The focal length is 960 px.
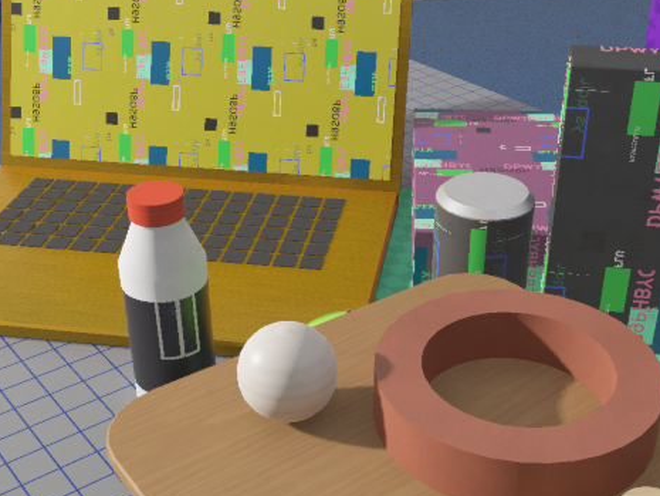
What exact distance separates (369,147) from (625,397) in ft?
1.505

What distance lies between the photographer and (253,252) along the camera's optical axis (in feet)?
2.306

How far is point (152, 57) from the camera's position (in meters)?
0.809

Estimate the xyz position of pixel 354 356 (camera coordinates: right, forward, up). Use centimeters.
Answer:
(1.1, 42.3, -4.8)

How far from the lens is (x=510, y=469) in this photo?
1.081ft

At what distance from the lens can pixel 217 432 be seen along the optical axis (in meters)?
0.380

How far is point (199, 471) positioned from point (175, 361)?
0.615 ft

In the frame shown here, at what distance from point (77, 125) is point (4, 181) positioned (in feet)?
0.247

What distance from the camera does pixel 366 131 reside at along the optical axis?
0.786 metres

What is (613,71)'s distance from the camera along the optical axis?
1.723ft

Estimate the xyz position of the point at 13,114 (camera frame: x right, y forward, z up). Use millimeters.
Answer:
(-270, 835, 114)

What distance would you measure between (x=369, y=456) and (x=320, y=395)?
1.18 inches

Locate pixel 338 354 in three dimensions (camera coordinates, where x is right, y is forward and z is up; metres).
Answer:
(0.004, 0.425, -0.047)

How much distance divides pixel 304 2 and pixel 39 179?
0.869ft

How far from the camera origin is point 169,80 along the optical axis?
809mm

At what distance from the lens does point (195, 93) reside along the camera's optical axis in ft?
2.646

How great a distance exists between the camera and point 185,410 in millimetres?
393
